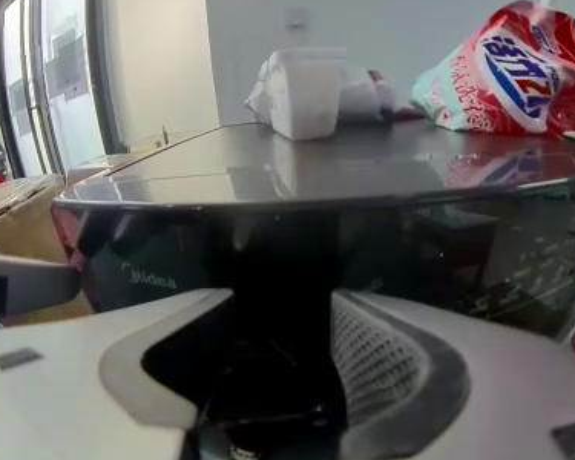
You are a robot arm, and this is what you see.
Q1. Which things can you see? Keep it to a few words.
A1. Dark appliance, white container, bags, cardboard box, gripper fingers

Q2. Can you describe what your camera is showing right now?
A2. My gripper is in front of a glossy dark Midea appliance with a white plastic container and some bags on top of it.

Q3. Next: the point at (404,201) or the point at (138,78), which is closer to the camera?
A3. the point at (404,201)

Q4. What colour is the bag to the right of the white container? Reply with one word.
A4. Red

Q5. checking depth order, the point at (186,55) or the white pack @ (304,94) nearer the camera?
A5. the white pack @ (304,94)

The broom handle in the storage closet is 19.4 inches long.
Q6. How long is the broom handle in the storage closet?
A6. The broom handle in the storage closet is 19.4 inches long.

